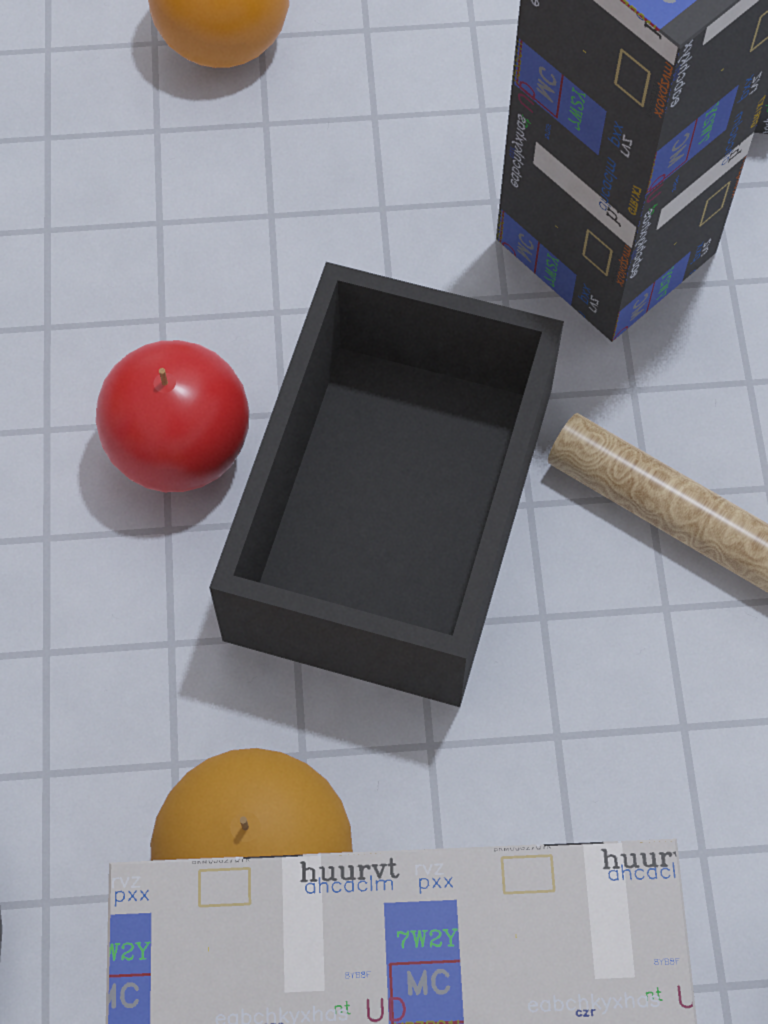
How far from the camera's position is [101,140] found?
2.772 feet

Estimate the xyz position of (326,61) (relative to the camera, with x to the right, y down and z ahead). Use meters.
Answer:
(-0.028, -0.219, 0.864)

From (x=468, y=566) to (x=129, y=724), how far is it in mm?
156

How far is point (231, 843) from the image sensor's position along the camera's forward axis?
636 millimetres

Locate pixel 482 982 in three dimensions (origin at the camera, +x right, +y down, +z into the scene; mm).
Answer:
(27, 130, 489)

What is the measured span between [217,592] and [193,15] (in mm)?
289

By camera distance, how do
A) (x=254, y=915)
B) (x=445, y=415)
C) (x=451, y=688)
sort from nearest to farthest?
(x=254, y=915) → (x=451, y=688) → (x=445, y=415)

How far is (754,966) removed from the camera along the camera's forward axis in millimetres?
687

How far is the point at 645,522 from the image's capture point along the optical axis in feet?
2.504

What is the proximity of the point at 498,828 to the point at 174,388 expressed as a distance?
0.724 ft

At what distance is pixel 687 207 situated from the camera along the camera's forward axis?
74.0 cm

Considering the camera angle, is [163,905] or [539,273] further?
[539,273]

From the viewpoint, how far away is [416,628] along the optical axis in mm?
679

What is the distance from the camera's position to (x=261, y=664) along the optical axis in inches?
29.03

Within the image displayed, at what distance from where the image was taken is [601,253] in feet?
2.465

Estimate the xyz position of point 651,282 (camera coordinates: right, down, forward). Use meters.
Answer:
(0.117, -0.101, 0.778)

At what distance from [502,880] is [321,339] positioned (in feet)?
0.998

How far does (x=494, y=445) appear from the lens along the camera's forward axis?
775mm

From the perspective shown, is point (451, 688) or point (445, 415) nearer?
point (451, 688)

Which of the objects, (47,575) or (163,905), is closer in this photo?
(163,905)

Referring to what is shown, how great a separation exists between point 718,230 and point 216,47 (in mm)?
247

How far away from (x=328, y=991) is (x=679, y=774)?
0.877ft

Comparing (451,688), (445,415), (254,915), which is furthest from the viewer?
(445,415)
